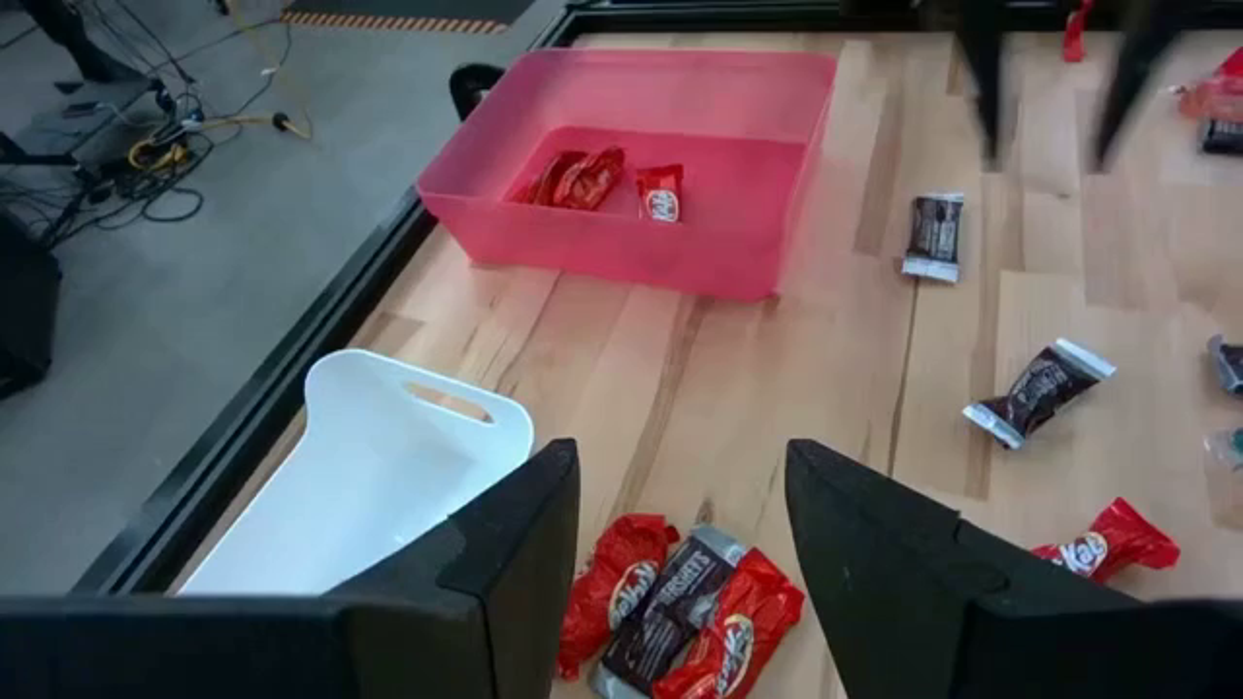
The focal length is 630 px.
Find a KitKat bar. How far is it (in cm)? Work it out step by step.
Pixel: (758, 612)
Edge pixels: (709, 626), (763, 663)
Size in the image = √((763 - 709)² + (663 - 626)²) = 65 px
True size ≈ 2.7 cm
Depth = focal length × true size / size in the image = 630 × 2.7 / 65 = 26.2 cm
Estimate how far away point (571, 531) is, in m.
0.095
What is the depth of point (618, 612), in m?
0.280
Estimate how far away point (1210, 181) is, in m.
0.385
